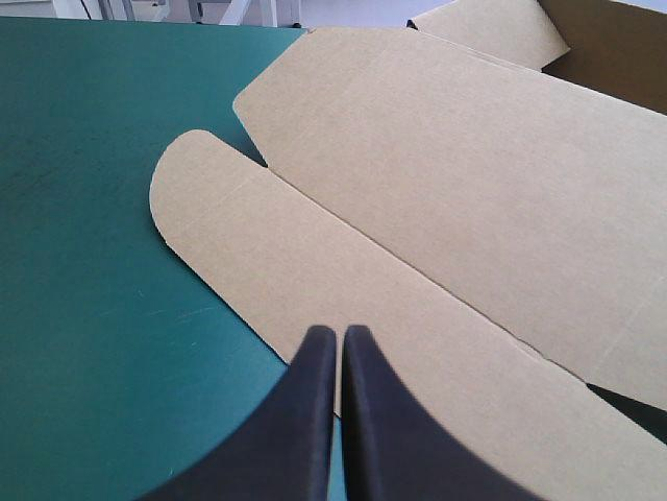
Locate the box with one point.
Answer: <417, 209>
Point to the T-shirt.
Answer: Not in frame
